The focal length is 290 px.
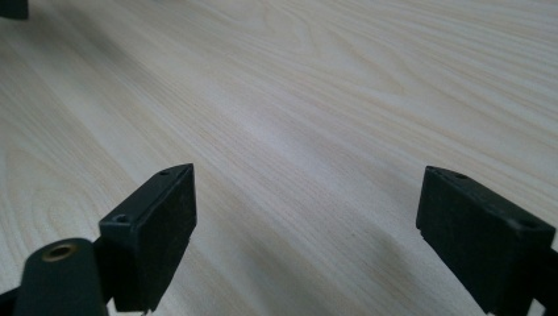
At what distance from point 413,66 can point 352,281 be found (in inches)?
4.98

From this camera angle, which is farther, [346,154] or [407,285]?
[346,154]

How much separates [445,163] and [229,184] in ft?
0.33

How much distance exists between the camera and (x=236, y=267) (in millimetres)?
117

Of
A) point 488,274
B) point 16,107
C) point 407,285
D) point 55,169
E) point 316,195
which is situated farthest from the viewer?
point 16,107

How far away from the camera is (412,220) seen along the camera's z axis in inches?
4.75

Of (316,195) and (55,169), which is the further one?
(55,169)

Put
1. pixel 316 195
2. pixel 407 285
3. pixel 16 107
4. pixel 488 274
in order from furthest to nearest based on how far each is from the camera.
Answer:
pixel 16 107, pixel 316 195, pixel 407 285, pixel 488 274

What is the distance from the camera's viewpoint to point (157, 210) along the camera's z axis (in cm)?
6.8

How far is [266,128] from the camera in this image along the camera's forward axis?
0.15m

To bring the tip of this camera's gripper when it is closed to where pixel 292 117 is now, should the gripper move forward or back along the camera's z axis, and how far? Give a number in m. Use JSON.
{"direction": "forward", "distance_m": 0.042}

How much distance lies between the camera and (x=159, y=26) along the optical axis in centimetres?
21.0

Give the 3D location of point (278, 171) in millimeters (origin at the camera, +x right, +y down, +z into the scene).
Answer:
(0, 7, 139)

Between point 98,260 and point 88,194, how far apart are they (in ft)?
0.32

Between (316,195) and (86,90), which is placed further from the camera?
(86,90)

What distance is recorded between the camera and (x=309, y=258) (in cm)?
11.6

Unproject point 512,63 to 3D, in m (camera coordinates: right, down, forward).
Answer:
(0.133, -0.053, 0.161)

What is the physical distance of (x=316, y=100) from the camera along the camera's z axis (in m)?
0.16

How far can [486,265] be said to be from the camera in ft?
0.22

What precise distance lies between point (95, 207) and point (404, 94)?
169 mm

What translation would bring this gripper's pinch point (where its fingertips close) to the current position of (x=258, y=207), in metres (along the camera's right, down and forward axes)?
(-0.018, 0.016, 0.017)

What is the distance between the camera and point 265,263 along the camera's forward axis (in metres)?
0.12

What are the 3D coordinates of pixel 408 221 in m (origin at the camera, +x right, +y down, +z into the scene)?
(0.055, 0.027, 0.120)

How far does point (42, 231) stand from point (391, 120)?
0.18 metres

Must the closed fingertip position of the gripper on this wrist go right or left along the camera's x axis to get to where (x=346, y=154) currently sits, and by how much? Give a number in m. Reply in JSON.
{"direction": "right", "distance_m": 0.025}

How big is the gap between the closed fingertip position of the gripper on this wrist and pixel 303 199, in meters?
0.02

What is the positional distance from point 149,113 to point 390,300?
0.15m
